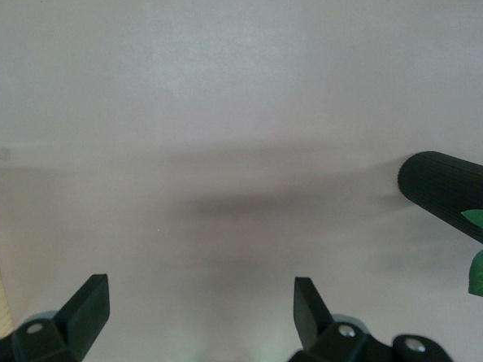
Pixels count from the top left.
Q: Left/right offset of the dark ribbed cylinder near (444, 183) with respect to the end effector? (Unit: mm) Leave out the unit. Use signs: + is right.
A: +320
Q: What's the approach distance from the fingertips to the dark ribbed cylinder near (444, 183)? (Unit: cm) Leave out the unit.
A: 27.1
